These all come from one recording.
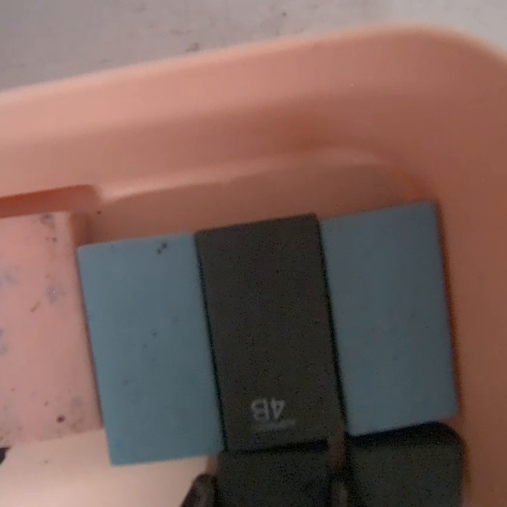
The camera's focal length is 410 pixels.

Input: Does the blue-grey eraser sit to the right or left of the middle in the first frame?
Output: left
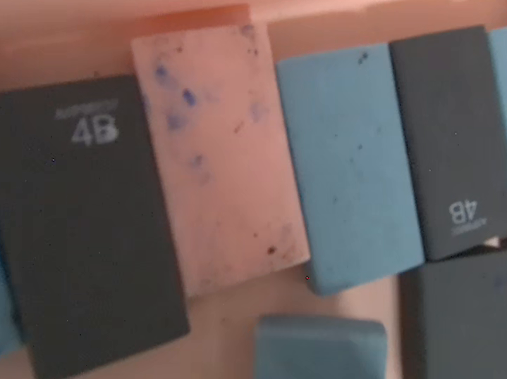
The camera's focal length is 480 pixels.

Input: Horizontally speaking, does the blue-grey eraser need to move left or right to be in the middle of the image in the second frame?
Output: left
